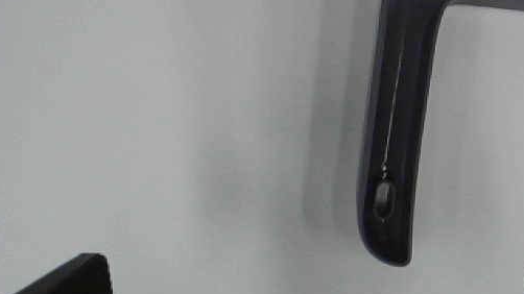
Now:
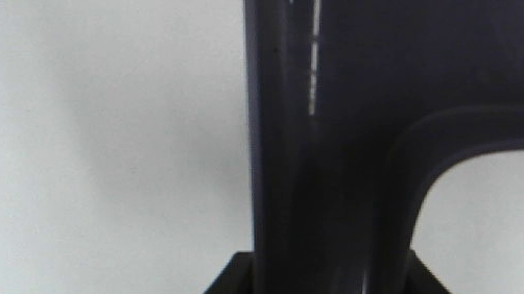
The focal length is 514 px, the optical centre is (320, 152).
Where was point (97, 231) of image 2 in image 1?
[243, 86]
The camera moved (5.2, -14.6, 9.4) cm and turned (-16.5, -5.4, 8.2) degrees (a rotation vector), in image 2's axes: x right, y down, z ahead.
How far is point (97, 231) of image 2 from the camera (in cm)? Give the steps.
In image 1: (243, 86)
Lens distortion: small
Without the rotation = (243, 86) rotated by (16.5, 5.4, -8.2) degrees = (268, -63)
Disparity in y = -63 − 231 = -294 px
Pixels from centre = -63 − 152 = -215 px
Depth = (focal length × move down − pixels from centre × move ahead) ÷ disparity = (514 × (-14.6) − (-215) × 9.4) ÷ (-294) = (-7504.4 − (-2021)) ÷ (-294) = -5483.4 ÷ (-294) = 18.7 cm
